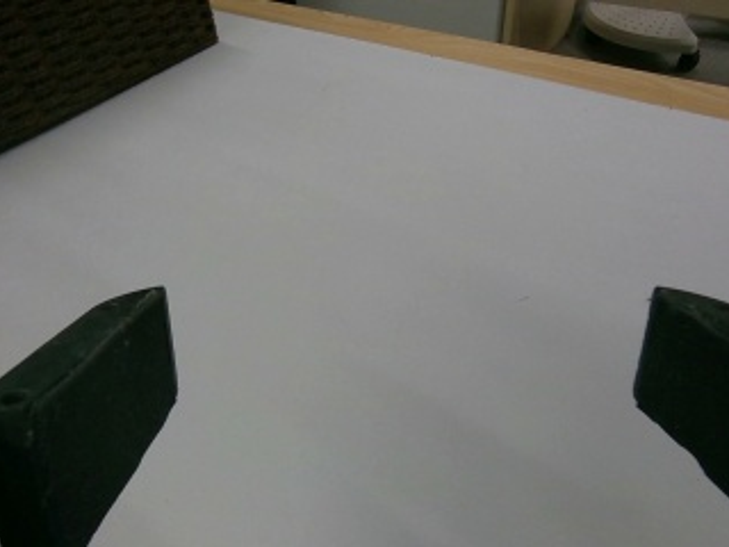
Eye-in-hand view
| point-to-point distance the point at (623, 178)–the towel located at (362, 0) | not in view |
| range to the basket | 37 cm |
